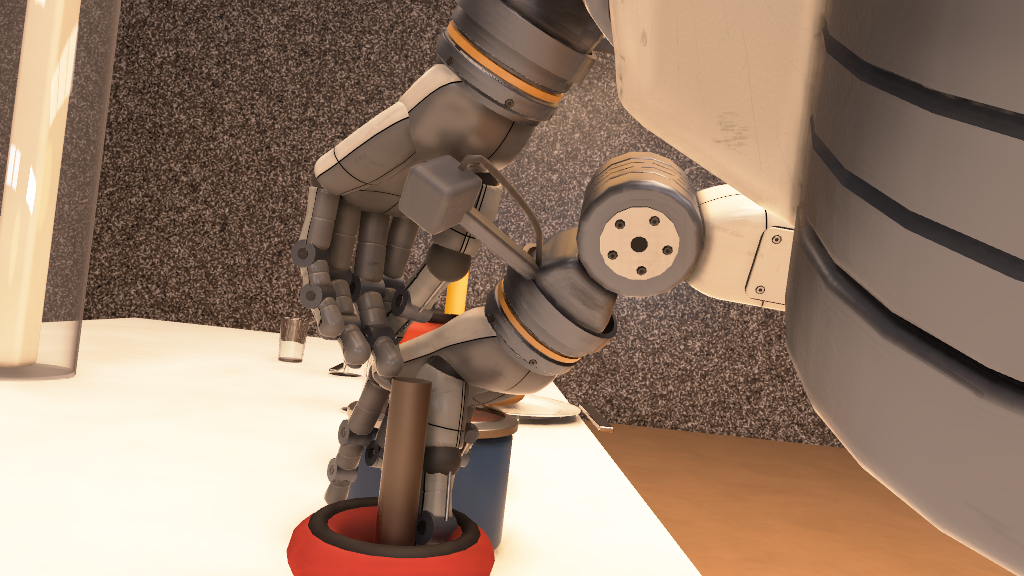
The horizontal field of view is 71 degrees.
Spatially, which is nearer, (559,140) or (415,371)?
(415,371)

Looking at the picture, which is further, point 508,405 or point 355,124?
point 355,124

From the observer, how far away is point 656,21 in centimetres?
12.1

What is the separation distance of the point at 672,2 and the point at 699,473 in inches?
183.68

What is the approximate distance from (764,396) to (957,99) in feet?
21.435

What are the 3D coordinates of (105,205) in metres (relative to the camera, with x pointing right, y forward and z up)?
(-3.395, 6.008, 0.689)

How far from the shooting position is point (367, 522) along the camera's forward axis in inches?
14.88

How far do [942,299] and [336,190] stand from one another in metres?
0.307

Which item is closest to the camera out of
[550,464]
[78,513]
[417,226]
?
[417,226]

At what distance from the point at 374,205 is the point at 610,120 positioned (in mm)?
6021

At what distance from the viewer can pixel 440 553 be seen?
0.325m

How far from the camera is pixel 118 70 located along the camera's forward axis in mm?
6028

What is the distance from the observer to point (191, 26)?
19.857ft

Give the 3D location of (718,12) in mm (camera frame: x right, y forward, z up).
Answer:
(30, 103, 40)

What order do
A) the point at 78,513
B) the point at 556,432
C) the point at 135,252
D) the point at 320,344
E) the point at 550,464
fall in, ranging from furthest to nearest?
the point at 135,252 > the point at 320,344 > the point at 556,432 > the point at 550,464 > the point at 78,513

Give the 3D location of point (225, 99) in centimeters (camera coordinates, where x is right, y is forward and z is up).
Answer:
(-241.1, 605.2, 158.6)

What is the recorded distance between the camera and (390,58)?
6.102 meters

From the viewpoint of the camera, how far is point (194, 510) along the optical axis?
0.583 m

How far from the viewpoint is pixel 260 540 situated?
53.3 cm

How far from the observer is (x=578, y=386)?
20.049 feet

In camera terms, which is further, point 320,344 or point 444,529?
point 320,344

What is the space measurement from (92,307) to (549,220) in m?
3.887

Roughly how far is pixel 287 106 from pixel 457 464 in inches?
244.46
